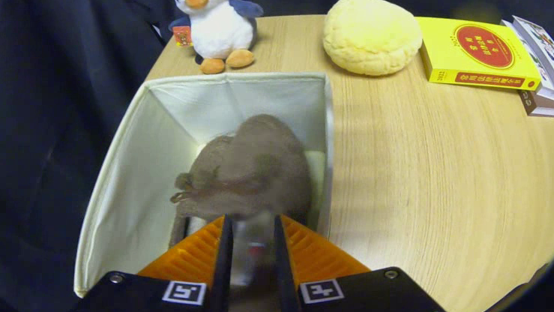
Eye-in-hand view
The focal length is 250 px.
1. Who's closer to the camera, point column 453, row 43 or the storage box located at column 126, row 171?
the storage box located at column 126, row 171
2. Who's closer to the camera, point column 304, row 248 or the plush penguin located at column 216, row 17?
point column 304, row 248
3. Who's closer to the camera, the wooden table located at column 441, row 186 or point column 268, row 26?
the wooden table located at column 441, row 186
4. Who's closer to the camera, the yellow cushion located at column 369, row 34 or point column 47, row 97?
the yellow cushion located at column 369, row 34
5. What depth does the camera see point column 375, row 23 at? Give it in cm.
approximately 29.1 centimeters
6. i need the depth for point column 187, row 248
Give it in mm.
approximately 110 millimeters
